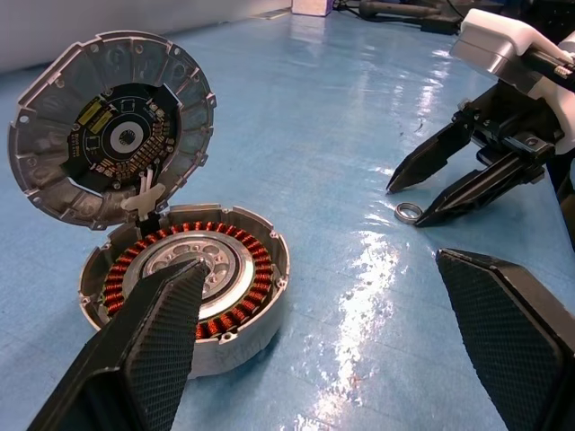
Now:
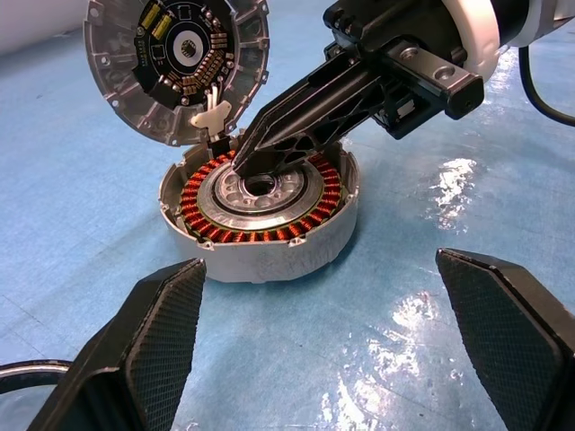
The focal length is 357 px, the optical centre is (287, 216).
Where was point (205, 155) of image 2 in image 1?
[132, 236]
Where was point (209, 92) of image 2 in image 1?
[144, 174]
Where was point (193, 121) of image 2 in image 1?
[123, 205]
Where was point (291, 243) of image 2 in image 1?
[223, 339]
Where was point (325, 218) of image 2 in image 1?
[258, 306]
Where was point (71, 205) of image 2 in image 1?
out of view
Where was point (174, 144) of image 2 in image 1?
[99, 227]
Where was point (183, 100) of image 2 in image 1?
[115, 184]
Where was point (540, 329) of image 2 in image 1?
on the gripper
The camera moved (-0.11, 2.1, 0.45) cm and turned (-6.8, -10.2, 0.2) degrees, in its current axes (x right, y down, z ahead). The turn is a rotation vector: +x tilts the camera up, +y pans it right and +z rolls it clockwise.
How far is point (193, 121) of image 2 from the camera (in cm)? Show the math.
Match in image 1: (123, 205)
Lens distortion: small
Corrected for the turn = (123, 205) rotated by (6.8, 10.2, -0.2) degrees = (194, 165)
Disparity in y = 165 - 121 = 44 px
Pixels from centre = 165 - 216 = -51 px
Depth = (focal length × move down - pixels from centre × move ahead) / disparity = (357 × 2.1 - (-51) × 0.45) / 44 = (749.7 - (-22.95)) / 44 = 772.65 / 44 = 17.6 cm
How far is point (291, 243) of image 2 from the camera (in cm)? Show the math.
Match in image 1: (223, 339)
Lens distortion: small
Corrected for the turn = (223, 339) rotated by (6.8, 10.2, -0.2) degrees = (289, 292)
Disparity in y = 292 - 243 = 49 px
Pixels from centre = 292 - 216 = 76 px
Depth = (focal length × move down - pixels from centre × move ahead) / disparity = (357 × 2.1 - 76 × 0.45) / 49 = (749.7 - 34.2) / 49 = 715.5 / 49 = 14.6 cm
